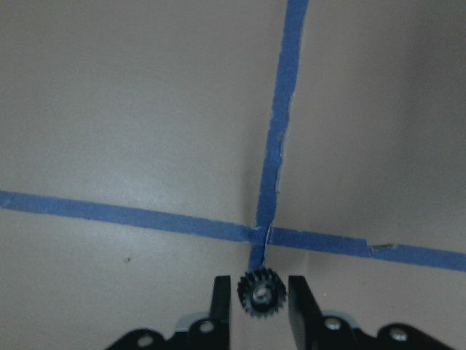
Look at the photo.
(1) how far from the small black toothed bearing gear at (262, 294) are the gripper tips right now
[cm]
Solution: Approximately 0.2 cm.
